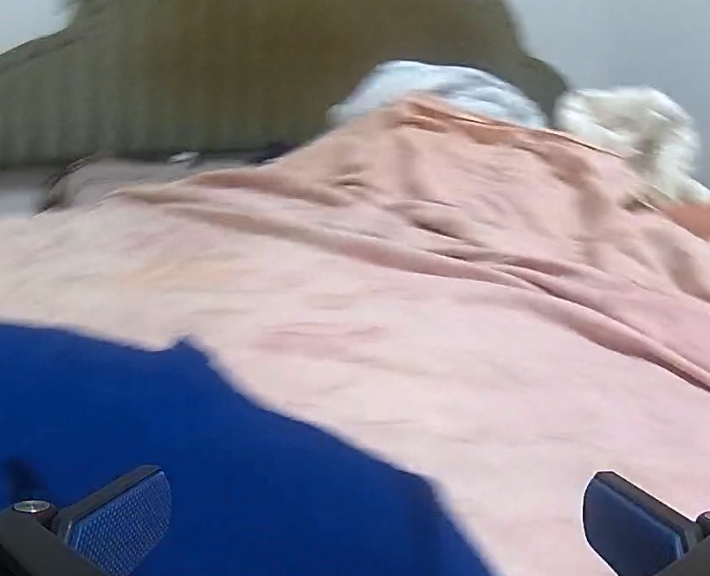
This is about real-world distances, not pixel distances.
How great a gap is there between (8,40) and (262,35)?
654 mm

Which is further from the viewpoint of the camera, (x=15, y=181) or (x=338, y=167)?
(x=15, y=181)

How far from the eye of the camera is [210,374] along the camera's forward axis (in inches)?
13.14

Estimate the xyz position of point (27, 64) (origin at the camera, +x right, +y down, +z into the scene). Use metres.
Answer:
(-0.783, -0.538, 1.327)

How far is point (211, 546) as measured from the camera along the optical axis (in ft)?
0.68

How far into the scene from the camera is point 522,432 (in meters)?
0.28

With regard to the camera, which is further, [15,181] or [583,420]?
[15,181]

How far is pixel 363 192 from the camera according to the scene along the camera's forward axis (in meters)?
0.74

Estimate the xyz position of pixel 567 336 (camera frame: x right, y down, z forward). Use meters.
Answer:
(0.134, 0.030, 0.389)

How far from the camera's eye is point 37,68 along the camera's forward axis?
1.34m

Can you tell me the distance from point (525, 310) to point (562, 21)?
1.95m

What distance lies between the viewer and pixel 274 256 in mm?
550

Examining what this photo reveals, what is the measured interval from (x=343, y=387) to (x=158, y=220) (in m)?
0.43

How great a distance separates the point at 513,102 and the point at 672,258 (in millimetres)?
603

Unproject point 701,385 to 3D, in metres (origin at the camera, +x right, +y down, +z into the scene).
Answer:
(0.199, 0.054, 0.328)

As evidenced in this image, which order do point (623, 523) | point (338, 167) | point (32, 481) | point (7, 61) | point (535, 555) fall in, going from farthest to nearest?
point (7, 61)
point (338, 167)
point (32, 481)
point (535, 555)
point (623, 523)

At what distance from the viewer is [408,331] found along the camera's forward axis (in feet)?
1.29

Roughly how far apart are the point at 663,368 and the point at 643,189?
1.091 feet

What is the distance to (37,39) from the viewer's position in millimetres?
1321

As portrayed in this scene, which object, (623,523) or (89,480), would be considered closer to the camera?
(623,523)

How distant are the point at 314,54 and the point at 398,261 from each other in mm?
1292

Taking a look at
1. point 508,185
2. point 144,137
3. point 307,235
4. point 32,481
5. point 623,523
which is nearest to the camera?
point 623,523

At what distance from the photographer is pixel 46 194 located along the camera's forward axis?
141.7cm
